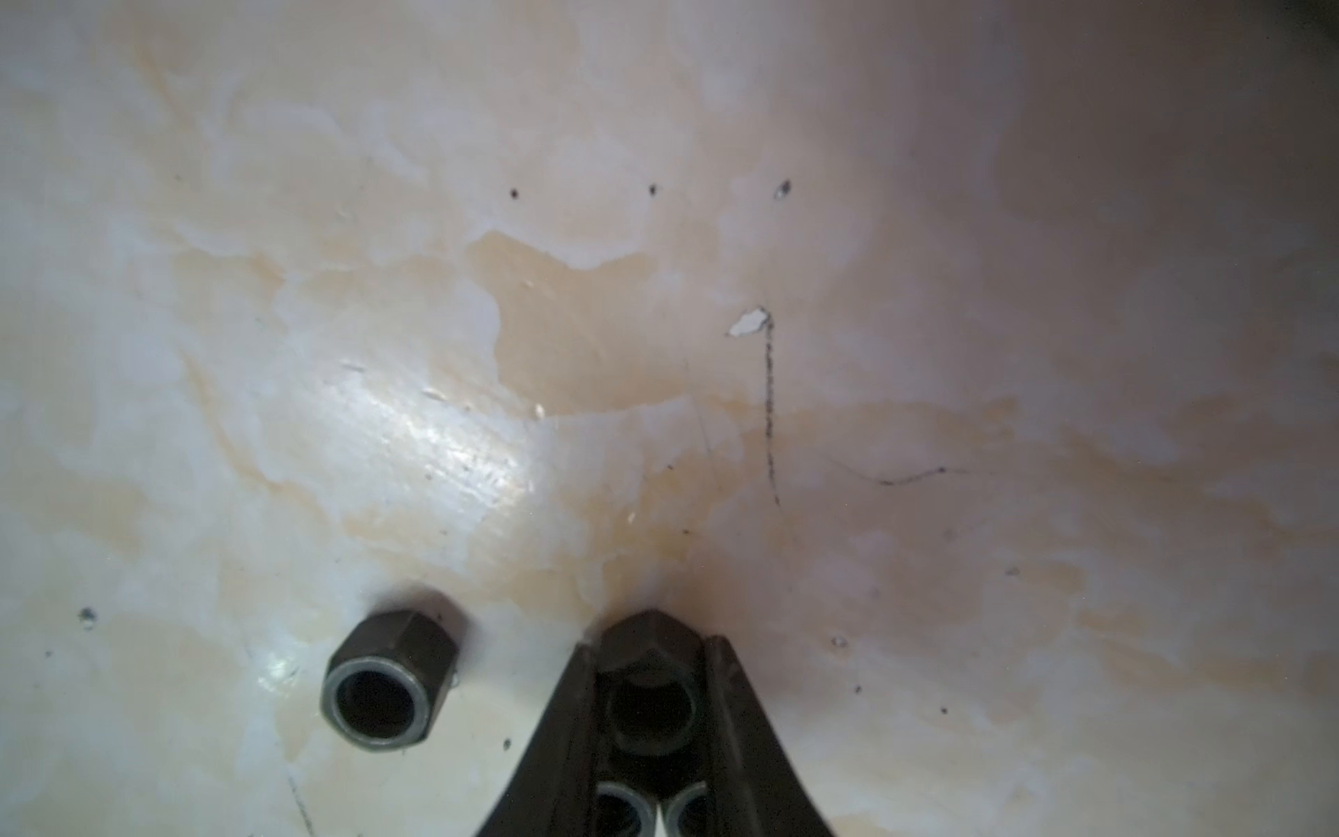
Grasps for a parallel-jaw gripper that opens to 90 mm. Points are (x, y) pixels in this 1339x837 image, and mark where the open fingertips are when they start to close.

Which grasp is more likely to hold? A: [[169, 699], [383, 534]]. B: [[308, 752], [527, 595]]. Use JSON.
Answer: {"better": "B", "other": "misses"}

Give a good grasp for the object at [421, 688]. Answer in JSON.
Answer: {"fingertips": [[301, 604], [497, 721]]}

